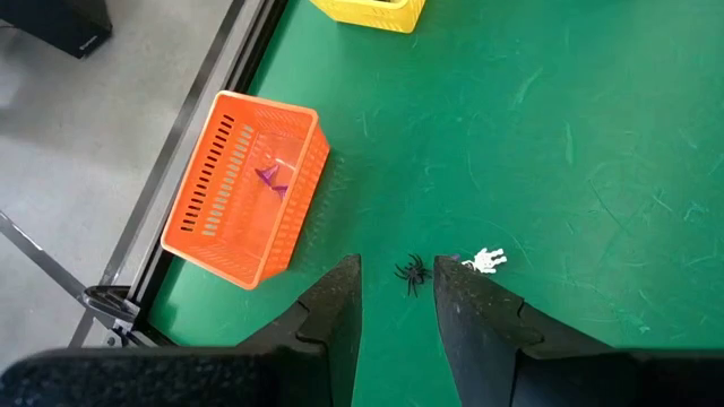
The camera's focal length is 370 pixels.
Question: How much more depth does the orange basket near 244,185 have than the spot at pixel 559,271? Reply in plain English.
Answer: The orange basket near 244,185 is farther from the camera than the spot at pixel 559,271 by 10.5cm.

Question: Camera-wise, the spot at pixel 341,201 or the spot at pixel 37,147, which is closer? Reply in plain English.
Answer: Of the spot at pixel 341,201 and the spot at pixel 37,147, nearest the camera position is the spot at pixel 341,201.

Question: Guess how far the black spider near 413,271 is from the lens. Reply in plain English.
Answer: The depth of the black spider near 413,271 is 30.0cm.

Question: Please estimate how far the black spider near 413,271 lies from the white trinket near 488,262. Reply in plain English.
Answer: The distance separating the black spider near 413,271 and the white trinket near 488,262 is roughly 5.9cm.

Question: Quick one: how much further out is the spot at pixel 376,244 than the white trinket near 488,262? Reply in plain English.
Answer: Along the optical axis, the spot at pixel 376,244 is offset behind the white trinket near 488,262 by 4.1cm.

